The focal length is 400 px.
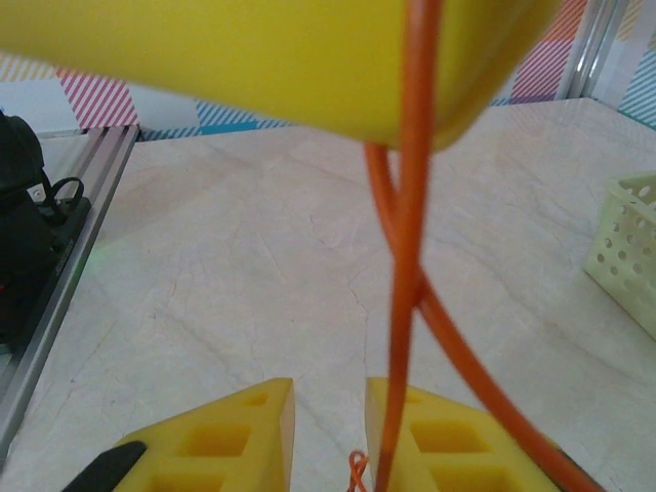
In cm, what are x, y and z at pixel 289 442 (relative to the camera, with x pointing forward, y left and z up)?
(8.6, 0.7, -4.2)

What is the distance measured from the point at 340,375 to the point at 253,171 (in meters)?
0.295

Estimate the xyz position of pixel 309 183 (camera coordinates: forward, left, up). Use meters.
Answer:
(0.457, 0.016, 0.072)

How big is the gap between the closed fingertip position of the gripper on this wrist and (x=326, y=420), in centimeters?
16.6

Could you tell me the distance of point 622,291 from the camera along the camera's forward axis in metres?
0.297

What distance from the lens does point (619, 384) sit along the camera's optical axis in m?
0.256

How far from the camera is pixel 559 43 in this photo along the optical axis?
64.6 cm

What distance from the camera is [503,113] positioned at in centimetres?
60.1

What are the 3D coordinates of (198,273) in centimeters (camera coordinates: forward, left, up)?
(34.8, 10.8, -2.2)

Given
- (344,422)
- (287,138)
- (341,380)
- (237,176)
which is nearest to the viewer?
(344,422)

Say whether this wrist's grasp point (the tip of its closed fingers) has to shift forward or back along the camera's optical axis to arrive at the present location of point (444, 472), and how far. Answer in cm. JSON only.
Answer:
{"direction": "back", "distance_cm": 3.5}

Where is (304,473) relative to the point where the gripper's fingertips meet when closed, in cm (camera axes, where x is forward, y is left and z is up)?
(12.8, 1.2, -8.9)

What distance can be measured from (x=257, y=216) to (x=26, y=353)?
220 millimetres

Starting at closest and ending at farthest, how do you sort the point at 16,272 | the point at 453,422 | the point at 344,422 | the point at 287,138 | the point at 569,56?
1. the point at 453,422
2. the point at 344,422
3. the point at 16,272
4. the point at 287,138
5. the point at 569,56

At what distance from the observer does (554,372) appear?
0.264m

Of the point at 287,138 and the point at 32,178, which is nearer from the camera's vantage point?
the point at 32,178

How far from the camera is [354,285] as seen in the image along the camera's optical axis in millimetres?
332

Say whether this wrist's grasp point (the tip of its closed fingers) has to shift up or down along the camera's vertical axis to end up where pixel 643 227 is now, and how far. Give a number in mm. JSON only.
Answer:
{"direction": "up", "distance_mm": 49}

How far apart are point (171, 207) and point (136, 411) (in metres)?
0.233

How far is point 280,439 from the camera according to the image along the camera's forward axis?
0.073m

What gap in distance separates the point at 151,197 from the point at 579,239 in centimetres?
43.6

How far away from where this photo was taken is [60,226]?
39.0 cm

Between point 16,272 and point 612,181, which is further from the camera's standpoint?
point 16,272

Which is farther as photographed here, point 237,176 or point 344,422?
point 237,176

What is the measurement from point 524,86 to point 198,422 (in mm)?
775

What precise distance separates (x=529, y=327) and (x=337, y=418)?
0.514ft

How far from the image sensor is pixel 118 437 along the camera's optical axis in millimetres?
239
